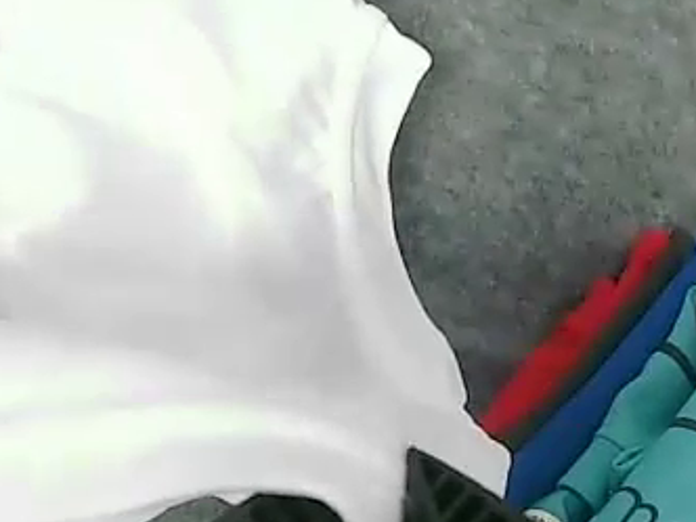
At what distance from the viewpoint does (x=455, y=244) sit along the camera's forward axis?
1.144 ft

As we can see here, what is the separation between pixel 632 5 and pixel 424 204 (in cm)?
12.7

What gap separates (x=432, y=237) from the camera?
34.7 cm

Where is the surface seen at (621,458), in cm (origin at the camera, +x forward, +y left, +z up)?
(28.2, -8.4, -6.1)

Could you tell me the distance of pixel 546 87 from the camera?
1.209ft

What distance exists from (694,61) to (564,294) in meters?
0.119

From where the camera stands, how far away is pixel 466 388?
1.115ft

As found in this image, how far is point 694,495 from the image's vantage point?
0.275 m

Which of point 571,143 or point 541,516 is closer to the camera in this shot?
point 541,516

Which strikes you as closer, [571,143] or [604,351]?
[604,351]

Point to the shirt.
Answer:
[120,210]

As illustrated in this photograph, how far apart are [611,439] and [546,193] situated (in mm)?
110

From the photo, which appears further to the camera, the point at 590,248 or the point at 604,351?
the point at 590,248

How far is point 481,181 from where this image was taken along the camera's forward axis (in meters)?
0.355

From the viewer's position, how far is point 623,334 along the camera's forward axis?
1.026 feet

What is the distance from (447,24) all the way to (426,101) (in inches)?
1.27

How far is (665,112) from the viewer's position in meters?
0.380

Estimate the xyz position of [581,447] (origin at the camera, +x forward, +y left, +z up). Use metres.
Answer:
(0.291, -0.074, -0.059)
